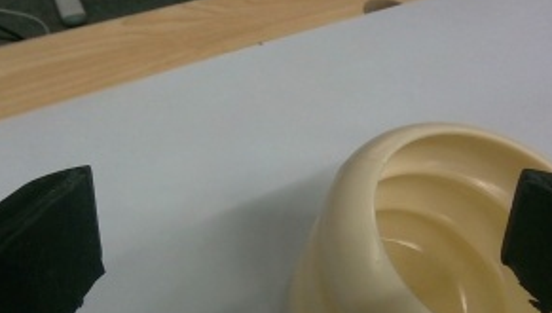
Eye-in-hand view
[request] Find the bare white sheet and give the pixel. If it isn't there, say "unknown".
[reply] (239, 129)
